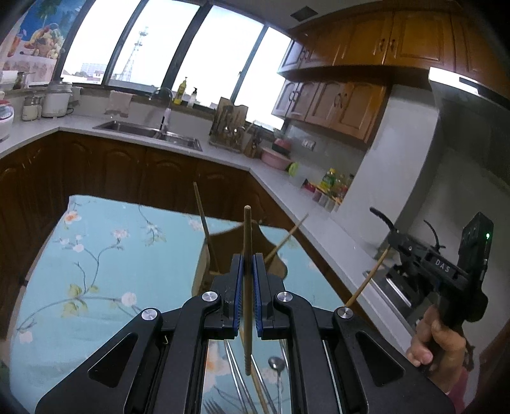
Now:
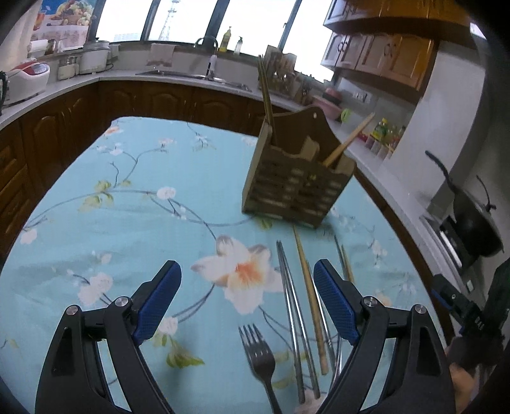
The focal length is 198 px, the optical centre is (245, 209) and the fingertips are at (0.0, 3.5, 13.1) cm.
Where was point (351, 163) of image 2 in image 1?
[283, 268]
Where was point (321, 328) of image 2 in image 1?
[263, 394]
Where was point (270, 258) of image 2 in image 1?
[218, 350]
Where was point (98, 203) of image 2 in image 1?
[76, 310]
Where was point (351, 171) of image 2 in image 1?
[283, 274]
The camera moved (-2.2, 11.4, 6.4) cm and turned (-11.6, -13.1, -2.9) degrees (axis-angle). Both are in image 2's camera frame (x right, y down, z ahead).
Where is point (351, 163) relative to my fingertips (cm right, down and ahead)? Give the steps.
In image 1: (283, 268)
Lens distortion: too large to triangulate
Depth by eye ≈ 26.3 cm
Right of the camera ≈ 16.1 cm
Down from the camera ≈ -6.9 cm
Offset = (right, down, depth) − fingertips = (16.1, -6.9, 26.3) − (0.0, 3.5, 13.1) = (16.1, -10.4, 13.2) cm
Between the fingers? no
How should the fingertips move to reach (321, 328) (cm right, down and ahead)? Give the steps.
In image 1: (263, 394)
Lens distortion: too large to triangulate
Depth by eye ≈ 19.3 cm
Right of the camera ≈ 9.1 cm
Down from the camera ≈ 14.4 cm
Offset = (right, down, depth) − fingertips = (9.1, 14.4, 19.3) − (0.0, 3.5, 13.1) = (9.1, 10.9, 6.2) cm
Between the fingers? no
